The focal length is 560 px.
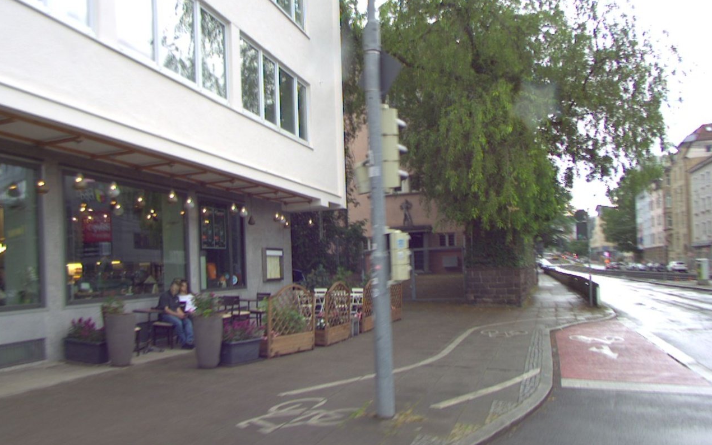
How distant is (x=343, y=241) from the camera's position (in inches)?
872

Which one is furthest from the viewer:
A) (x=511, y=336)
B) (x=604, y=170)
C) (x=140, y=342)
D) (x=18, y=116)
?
(x=604, y=170)

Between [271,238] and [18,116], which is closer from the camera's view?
[18,116]

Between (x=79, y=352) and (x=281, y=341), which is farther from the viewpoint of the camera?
(x=281, y=341)

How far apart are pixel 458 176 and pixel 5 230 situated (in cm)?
1314

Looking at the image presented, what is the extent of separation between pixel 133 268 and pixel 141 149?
7.55 metres

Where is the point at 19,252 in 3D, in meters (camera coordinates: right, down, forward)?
(-5.23, 0.44, 8.21)

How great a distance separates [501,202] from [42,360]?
549 inches

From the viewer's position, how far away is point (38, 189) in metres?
7.79

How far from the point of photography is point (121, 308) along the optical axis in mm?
9636

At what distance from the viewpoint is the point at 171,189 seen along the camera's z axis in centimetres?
968

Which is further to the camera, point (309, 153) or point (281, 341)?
point (309, 153)

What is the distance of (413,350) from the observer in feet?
32.9

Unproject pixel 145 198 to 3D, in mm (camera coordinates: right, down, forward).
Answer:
(-4653, -514, 11986)

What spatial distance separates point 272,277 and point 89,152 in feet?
24.0

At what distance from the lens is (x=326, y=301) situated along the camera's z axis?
34.2 feet

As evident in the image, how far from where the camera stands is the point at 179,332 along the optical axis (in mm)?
9890

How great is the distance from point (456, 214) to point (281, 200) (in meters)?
6.61

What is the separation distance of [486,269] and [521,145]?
483cm

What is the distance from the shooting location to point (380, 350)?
32.4 feet

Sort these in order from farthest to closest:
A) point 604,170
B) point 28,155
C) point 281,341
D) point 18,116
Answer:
point 604,170
point 281,341
point 28,155
point 18,116

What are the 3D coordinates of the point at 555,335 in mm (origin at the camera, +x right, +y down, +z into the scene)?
(4291, 2368, 12400)

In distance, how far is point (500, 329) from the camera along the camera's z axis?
12.9 metres
